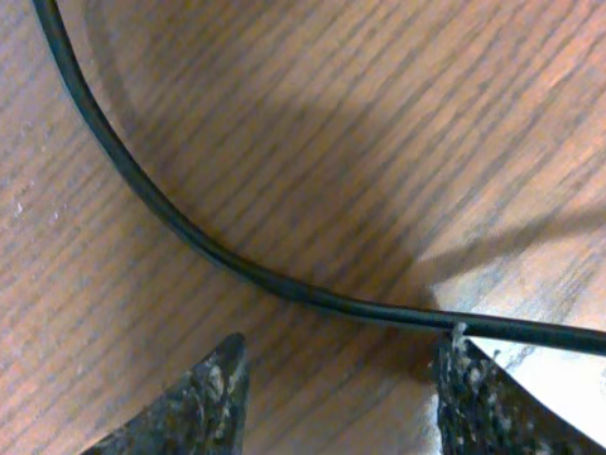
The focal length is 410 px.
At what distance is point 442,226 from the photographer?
0.317 ft

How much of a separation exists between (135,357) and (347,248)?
6.0 centimetres

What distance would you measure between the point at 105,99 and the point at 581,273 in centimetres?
12.4

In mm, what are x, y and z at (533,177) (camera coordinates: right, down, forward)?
(55, -12, 94)

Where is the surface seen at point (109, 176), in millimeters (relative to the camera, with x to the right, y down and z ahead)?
(-48, -13, 105)

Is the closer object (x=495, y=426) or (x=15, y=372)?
(x=495, y=426)

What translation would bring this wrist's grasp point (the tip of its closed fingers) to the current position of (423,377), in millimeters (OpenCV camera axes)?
(23, 2, 3)

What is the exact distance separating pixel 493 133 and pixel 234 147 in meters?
0.063

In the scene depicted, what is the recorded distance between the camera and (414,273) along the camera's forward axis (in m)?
0.098

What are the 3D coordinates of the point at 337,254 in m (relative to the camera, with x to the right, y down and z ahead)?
(0.009, 0.007, 0.099)

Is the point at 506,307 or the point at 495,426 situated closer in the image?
the point at 495,426

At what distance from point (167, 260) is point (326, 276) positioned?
0.130ft

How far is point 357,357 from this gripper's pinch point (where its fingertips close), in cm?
0.9

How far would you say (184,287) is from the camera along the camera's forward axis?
0.341 ft

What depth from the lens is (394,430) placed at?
0.099 m

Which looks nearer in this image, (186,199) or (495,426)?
(495,426)

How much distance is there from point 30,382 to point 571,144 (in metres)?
0.146

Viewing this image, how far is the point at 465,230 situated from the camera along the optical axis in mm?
96

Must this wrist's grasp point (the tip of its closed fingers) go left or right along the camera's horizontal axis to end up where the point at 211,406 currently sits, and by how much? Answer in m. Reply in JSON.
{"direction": "left", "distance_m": 0.022}

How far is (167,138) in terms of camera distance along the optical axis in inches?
4.07

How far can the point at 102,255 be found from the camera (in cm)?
10.6

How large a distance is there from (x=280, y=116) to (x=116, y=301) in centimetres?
6.1

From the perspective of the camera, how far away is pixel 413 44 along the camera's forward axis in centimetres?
9.6

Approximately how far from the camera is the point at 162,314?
10.5cm
